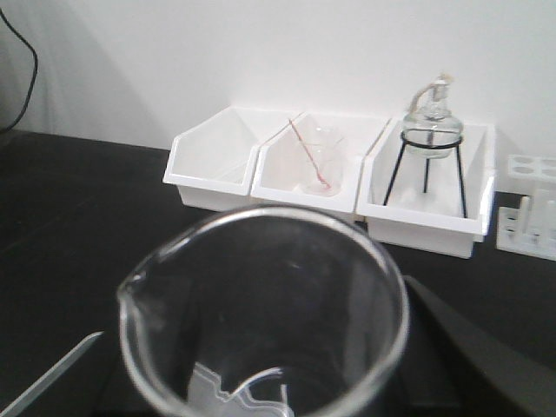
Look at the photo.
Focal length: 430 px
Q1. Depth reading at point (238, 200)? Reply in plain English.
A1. About 65.9 centimetres.

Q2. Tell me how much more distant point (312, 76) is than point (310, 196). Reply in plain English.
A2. Looks like 15.5 centimetres.

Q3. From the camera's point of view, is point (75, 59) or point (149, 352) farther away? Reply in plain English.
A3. The farther one is point (75, 59).

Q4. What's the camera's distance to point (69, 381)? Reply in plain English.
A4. The camera is 8.0 centimetres from point (69, 381).

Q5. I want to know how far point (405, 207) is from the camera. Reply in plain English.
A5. I'd say 67.7 centimetres.

